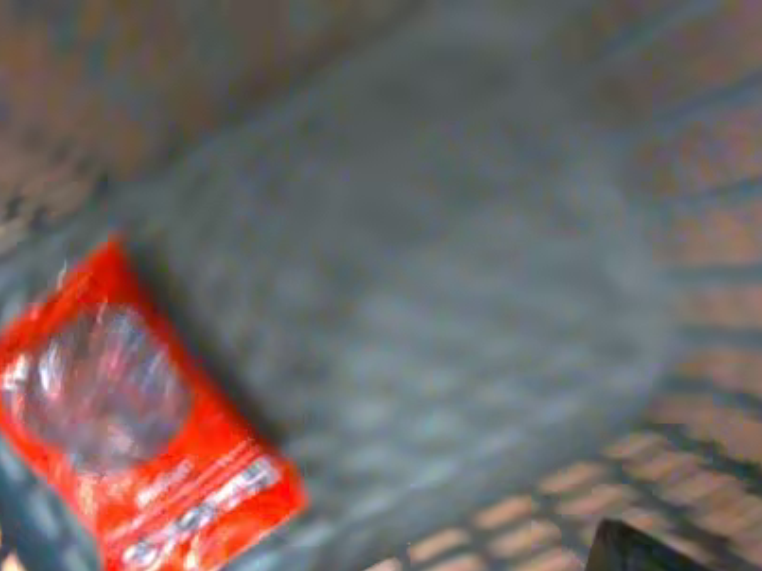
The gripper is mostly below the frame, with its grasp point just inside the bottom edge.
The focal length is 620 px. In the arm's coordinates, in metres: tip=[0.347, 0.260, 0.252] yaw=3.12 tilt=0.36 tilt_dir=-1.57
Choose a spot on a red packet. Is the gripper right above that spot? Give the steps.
Red packet: pixel (123, 449)
Spot straight below the gripper: (295, 367)
Gap right in the image ≈ -0.085 m
Gap up in the image ≈ -0.040 m
Image right, in the arm's axes = (cos(yaw), sin(yaw)) = (cos(3.12), sin(3.12)) = (-1.000, 0.022)
Image up, in the arm's axes = (-sin(yaw), cos(yaw)) = (-0.022, -1.000)
Move = gap right × image right + gap up × image up = -0.085 × (-1.000, 0.022) + (-0.040) × (-0.022, -1.000) = (0.086, 0.038) m
Goal = tip + move = (0.347, 0.260) + (0.086, 0.038) = (0.433, 0.298) m
Distance to move = √(0.086² + 0.038²) = 0.094 m
Lined up (within 0.02 m)? 0.094 ≥ 0.02, so no
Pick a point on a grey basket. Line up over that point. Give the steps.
Grey basket: pixel (498, 284)
Spot straight below the gripper: (295, 367)
Gap right in the image ≈ 0.100 m
Gap up in the image ≈ 0.044 m
Image right, in the arm's axes = (cos(yaw), sin(yaw)) = (cos(3.12), sin(3.12)) = (-1.000, 0.022)
Image up, in the arm's axes = (-sin(yaw), cos(yaw)) = (-0.022, -1.000)
Move = gap right × image right + gap up × image up = 0.100 × (-1.000, 0.022) + 0.044 × (-0.022, -1.000) = (-0.101, -0.042) m
Goal = tip + move = (0.347, 0.260) + (-0.101, -0.042) = (0.246, 0.218) m
Distance to move = √((-0.101)² + (-0.042)²) = 0.109 m
Lined up before the move (within 0.02 m)? 0.109 ≥ 0.02, so no
